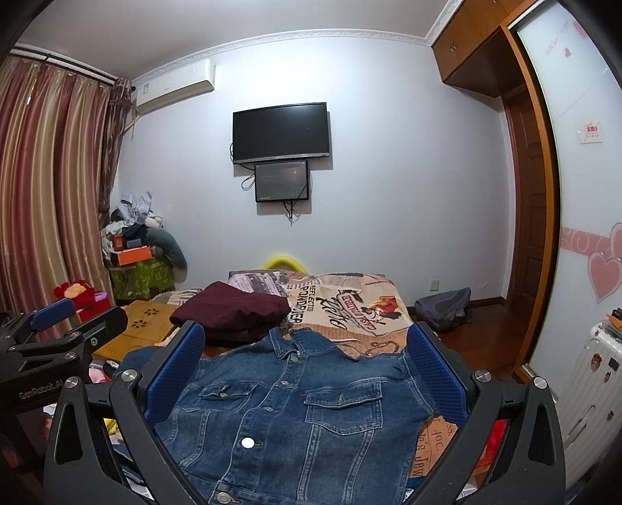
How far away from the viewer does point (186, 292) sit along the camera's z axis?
1273mm

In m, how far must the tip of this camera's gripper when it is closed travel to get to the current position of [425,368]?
0.069

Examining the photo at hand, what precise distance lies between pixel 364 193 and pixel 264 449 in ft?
5.510

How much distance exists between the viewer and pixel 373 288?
100.9 cm

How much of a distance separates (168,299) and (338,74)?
6.616 ft

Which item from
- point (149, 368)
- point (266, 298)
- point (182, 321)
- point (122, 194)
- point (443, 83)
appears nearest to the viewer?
point (149, 368)

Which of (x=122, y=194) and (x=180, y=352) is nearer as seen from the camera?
(x=180, y=352)

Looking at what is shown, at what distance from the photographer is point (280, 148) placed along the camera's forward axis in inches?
62.05

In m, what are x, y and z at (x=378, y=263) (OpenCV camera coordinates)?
(0.575, 0.042, 1.769)

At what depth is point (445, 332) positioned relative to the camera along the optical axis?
1.469 m

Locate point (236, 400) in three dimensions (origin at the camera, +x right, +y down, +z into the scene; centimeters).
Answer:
(-11.7, 25.3, 35.8)

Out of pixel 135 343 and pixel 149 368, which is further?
pixel 135 343

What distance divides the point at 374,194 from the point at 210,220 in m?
1.276

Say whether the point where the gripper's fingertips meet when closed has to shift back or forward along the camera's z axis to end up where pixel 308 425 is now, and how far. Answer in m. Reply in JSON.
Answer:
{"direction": "forward", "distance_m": 0.124}

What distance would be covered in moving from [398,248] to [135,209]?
2.227 m

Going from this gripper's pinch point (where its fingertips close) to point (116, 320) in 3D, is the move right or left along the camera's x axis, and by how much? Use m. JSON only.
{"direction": "left", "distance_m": 0.118}

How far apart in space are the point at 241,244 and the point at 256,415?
163.0cm

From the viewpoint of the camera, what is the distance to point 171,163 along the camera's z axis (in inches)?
67.66

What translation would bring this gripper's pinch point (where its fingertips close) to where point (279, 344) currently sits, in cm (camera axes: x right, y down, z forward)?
(-5.6, 17.0, 41.0)

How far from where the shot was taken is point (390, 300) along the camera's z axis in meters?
0.938

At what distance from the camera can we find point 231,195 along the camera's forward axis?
174.3 cm

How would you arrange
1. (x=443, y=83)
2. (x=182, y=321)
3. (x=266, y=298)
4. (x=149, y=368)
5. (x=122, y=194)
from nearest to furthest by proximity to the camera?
(x=149, y=368), (x=182, y=321), (x=266, y=298), (x=443, y=83), (x=122, y=194)

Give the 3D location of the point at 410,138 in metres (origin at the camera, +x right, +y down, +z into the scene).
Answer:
(0.824, -0.910, 1.538)

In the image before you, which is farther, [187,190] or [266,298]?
[187,190]

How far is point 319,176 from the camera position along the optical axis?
1.664 meters

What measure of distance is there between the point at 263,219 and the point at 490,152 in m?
2.071

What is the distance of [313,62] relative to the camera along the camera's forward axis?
1456 millimetres
